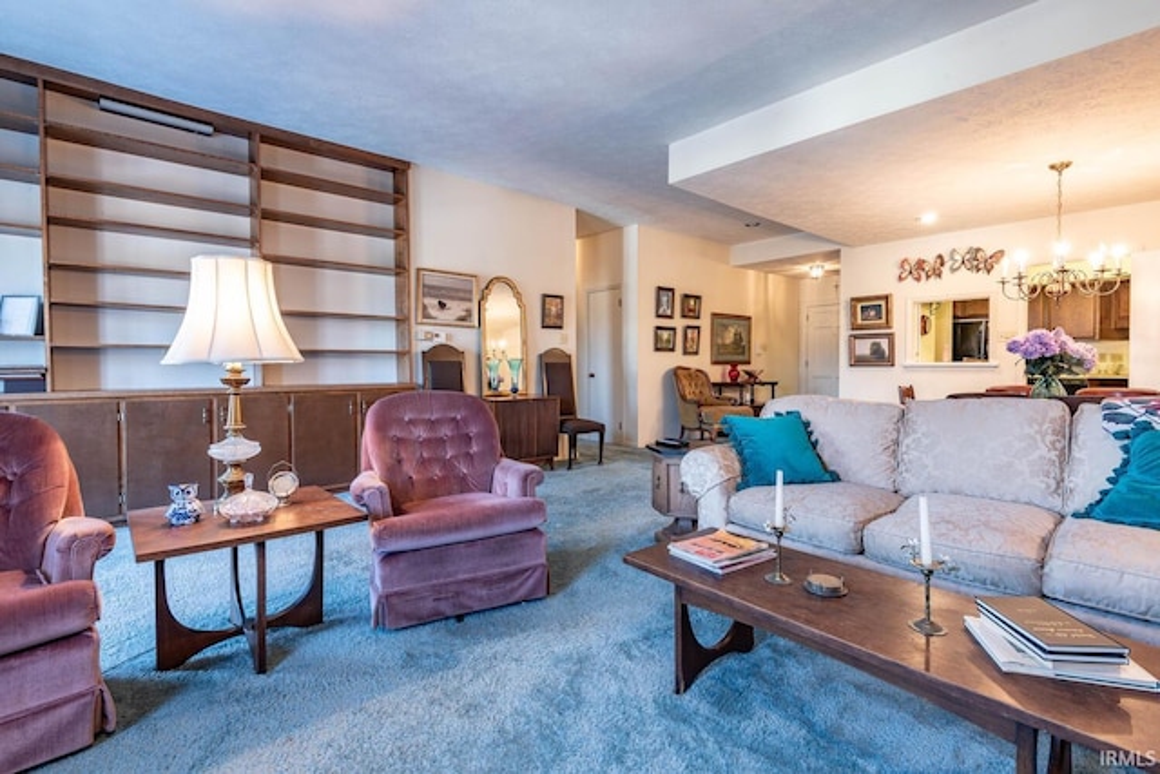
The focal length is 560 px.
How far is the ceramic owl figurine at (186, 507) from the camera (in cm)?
194.4
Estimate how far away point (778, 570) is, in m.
1.655
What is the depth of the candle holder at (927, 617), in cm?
133.3
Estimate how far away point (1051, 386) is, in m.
3.078
